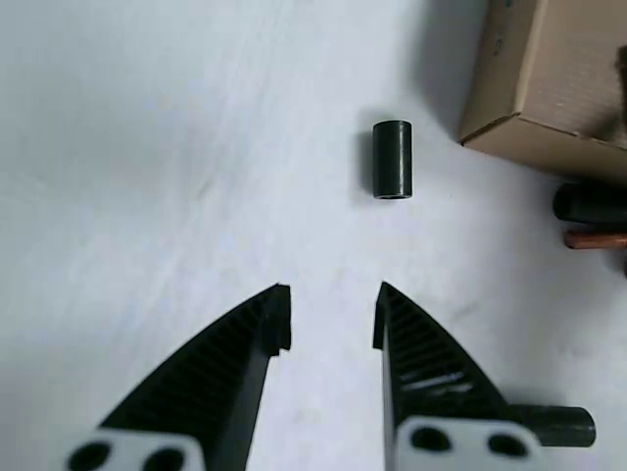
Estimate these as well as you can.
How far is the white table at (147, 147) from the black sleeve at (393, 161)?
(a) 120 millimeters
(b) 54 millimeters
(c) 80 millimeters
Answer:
(a)
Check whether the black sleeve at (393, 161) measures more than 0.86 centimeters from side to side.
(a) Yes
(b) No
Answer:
(a)
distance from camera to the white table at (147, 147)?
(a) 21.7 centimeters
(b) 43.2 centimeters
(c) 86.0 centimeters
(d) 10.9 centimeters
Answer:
(a)
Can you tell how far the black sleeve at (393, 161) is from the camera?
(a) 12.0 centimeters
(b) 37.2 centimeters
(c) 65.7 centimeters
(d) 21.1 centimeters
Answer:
(d)
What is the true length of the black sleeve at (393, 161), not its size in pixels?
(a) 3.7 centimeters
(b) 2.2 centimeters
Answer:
(a)
